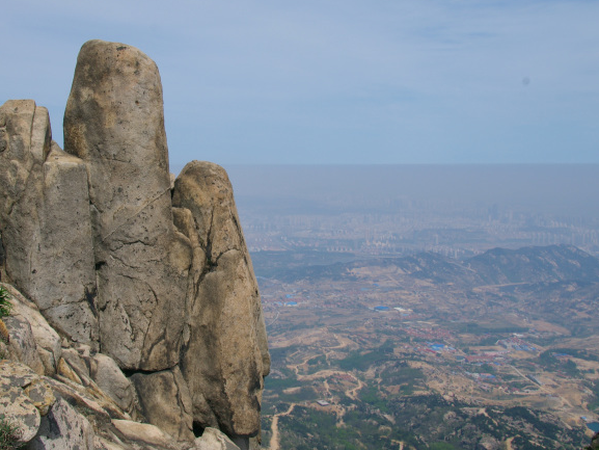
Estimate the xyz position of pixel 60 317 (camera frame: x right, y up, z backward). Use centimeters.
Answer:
(-627, -242, -1358)

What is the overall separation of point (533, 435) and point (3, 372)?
3456 inches

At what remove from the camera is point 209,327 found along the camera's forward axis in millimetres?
15488

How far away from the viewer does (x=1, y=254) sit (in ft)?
43.9

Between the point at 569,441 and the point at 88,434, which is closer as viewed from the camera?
the point at 88,434

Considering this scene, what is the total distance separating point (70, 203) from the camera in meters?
13.7

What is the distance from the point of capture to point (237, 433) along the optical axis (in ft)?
51.5

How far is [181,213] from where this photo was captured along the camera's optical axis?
50.9ft

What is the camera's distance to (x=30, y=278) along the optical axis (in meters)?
13.3

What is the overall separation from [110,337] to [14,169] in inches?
202

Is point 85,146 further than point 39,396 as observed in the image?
Yes

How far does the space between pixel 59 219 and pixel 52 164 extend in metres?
1.45

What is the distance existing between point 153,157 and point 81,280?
3840 millimetres

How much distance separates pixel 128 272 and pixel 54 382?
17.0ft

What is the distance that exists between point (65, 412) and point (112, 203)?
7.63 metres

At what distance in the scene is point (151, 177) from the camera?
1465cm

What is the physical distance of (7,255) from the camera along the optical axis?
1326 cm

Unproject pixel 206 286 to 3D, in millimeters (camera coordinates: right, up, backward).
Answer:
(-2747, -1769, -15568)

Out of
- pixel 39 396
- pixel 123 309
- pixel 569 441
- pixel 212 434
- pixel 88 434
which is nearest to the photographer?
pixel 39 396

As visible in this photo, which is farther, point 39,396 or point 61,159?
point 61,159

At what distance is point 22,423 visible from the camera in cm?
598

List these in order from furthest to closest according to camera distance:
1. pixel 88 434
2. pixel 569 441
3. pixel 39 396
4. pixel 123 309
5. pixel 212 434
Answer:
1. pixel 569 441
2. pixel 123 309
3. pixel 212 434
4. pixel 88 434
5. pixel 39 396

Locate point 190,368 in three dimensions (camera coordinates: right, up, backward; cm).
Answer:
(-319, -414, -1549)
